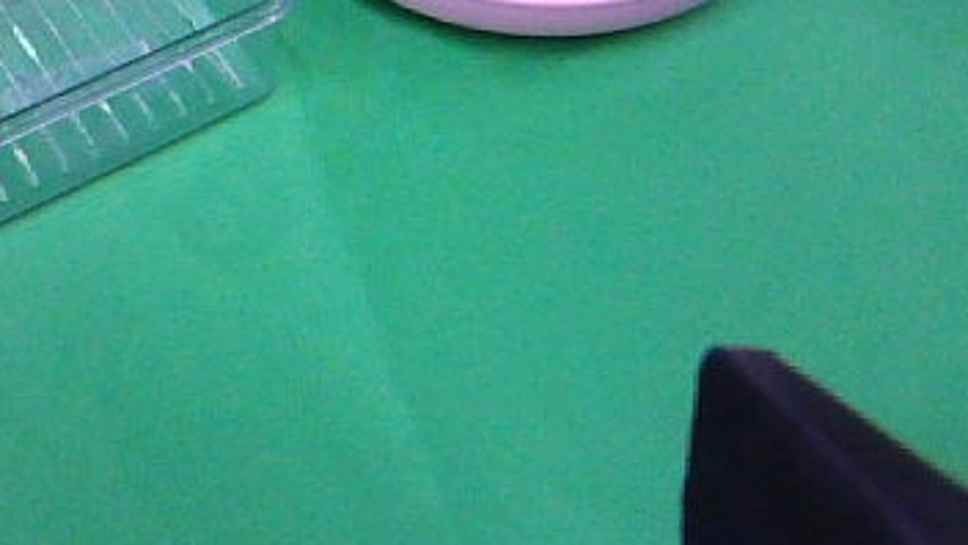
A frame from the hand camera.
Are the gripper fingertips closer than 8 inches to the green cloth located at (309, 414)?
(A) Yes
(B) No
(B) No
